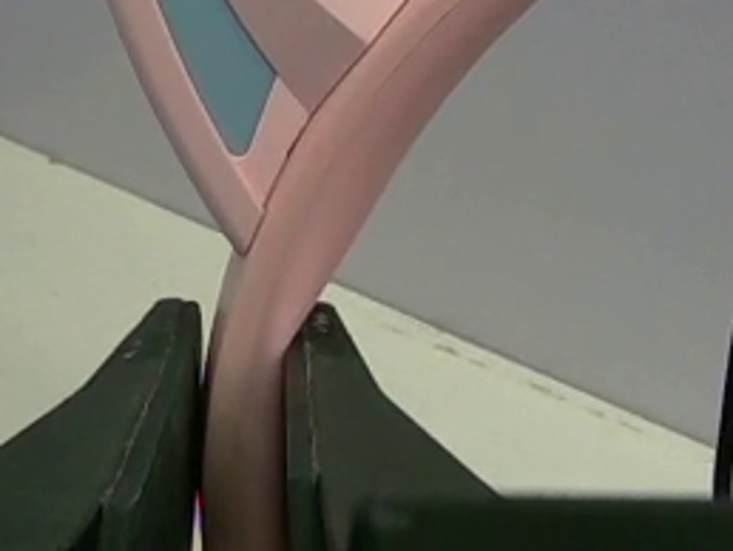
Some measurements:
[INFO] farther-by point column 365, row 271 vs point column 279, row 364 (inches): 27.4
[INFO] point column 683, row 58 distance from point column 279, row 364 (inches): 23.0
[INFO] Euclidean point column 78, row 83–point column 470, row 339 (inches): 13.5
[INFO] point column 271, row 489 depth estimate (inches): 4.9
